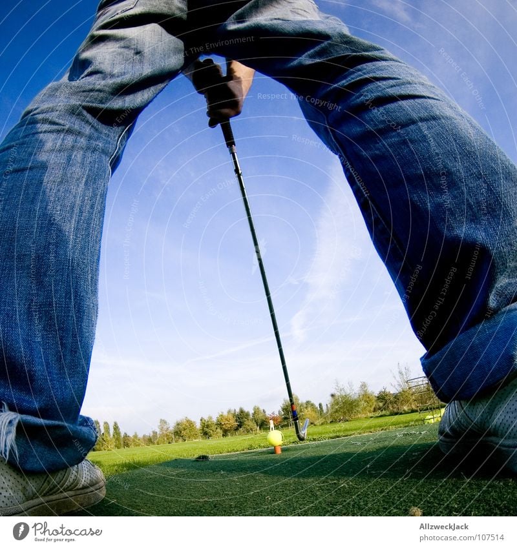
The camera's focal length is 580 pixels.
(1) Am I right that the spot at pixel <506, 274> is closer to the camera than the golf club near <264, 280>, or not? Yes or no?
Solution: yes
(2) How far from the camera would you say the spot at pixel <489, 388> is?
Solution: The estimated depth of the spot at pixel <489, 388> from the camera is 710 millimetres.
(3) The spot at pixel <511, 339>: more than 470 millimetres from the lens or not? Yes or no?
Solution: yes
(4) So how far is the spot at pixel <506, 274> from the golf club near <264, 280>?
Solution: The spot at pixel <506, 274> and the golf club near <264, 280> sit about 594 millimetres from each other.
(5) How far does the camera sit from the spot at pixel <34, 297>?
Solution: The camera is separated from the spot at pixel <34, 297> by 697 millimetres.
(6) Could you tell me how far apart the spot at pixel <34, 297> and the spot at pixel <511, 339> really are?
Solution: As the crow flies, the spot at pixel <34, 297> to the spot at pixel <511, 339> is 575 millimetres.
